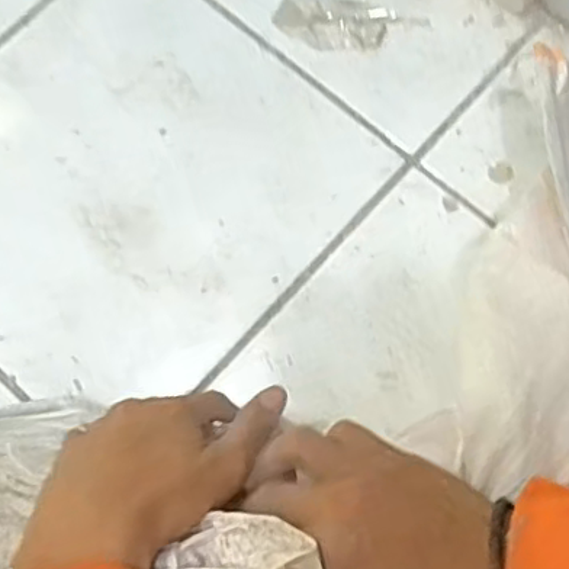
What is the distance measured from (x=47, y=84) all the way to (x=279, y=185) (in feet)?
0.639

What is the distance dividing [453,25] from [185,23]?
20.6cm

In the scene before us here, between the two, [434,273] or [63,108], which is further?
[63,108]

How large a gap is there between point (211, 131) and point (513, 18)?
9.64 inches

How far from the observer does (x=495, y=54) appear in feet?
1.967

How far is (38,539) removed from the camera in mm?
368

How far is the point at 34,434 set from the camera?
1.676 ft

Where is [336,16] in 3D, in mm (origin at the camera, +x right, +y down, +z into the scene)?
(40, -206, 622)

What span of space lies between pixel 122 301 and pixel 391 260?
0.620 ft

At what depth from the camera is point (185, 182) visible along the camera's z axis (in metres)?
0.600

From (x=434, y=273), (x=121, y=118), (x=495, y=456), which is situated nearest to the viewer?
(x=495, y=456)

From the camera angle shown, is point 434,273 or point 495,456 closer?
point 495,456

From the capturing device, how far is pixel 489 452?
0.409 metres

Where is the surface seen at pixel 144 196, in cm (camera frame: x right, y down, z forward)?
(-9.9, -6.4, 60.0)

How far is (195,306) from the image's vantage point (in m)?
0.573

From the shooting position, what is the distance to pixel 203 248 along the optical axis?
58.6 centimetres

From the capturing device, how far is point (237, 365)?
0.556 metres

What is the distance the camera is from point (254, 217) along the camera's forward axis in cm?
58.8

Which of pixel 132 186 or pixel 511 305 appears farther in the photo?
pixel 132 186

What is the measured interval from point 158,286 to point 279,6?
0.771ft

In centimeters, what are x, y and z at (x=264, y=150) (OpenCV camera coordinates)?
(-1.3, -9.9, 60.2)

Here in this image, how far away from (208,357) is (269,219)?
4.19 inches

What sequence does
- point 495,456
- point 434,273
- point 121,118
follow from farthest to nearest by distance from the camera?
point 121,118 > point 434,273 > point 495,456
